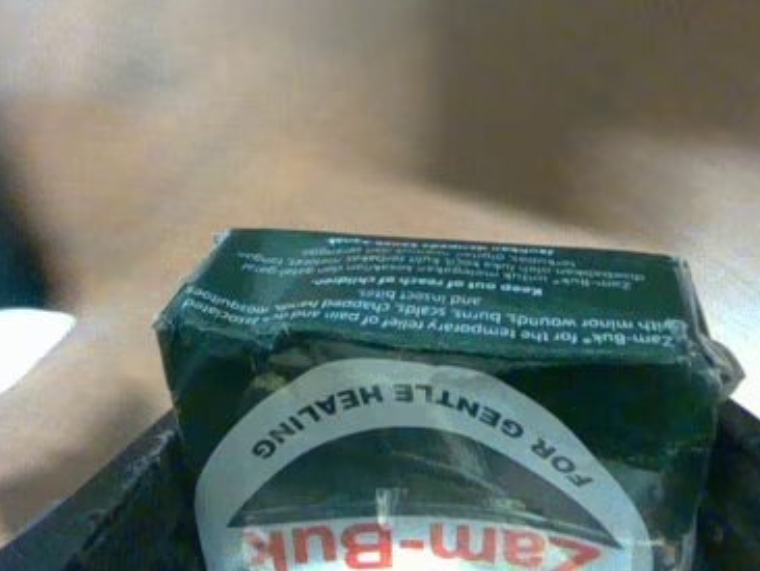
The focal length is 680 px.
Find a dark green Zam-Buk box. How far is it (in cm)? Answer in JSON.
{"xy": [447, 395], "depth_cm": 7.0}
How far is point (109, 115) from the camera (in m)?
0.239
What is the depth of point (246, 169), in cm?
21.3
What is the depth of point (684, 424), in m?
0.069
